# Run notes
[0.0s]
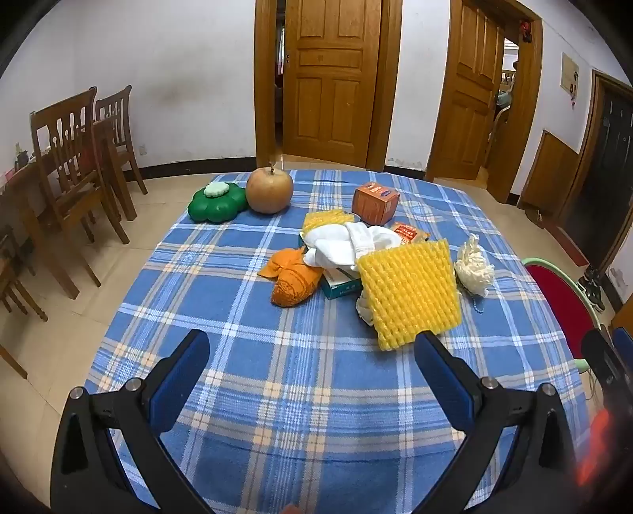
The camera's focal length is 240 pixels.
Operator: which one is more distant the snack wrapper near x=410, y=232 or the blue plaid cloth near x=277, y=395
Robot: the snack wrapper
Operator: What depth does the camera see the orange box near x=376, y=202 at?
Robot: approx. 30.5 cm
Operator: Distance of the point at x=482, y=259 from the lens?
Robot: approx. 22.6 cm
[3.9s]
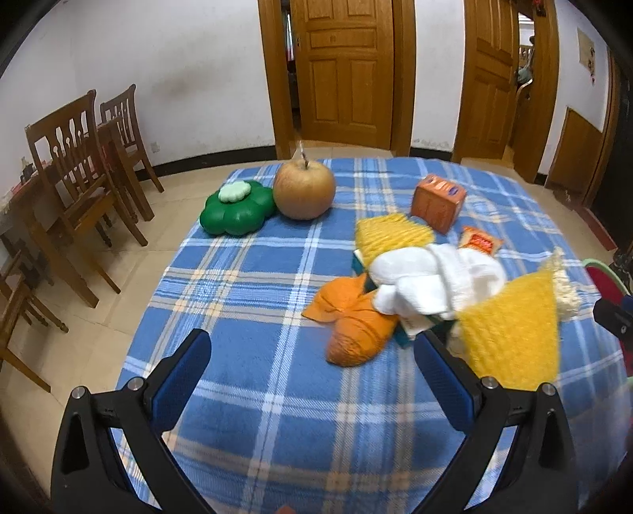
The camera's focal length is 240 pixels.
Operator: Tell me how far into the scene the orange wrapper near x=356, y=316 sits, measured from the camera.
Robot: approx. 14.8 cm
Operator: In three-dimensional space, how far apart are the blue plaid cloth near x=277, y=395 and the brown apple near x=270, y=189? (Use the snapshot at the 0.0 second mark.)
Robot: approx. 24.6 cm
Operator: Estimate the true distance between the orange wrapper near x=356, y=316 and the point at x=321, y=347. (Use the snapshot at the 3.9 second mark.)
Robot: approx. 3.7 cm
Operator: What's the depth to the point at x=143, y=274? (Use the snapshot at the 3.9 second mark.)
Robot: approx. 103.3 cm
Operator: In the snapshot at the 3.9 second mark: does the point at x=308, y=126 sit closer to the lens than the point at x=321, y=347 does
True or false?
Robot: false
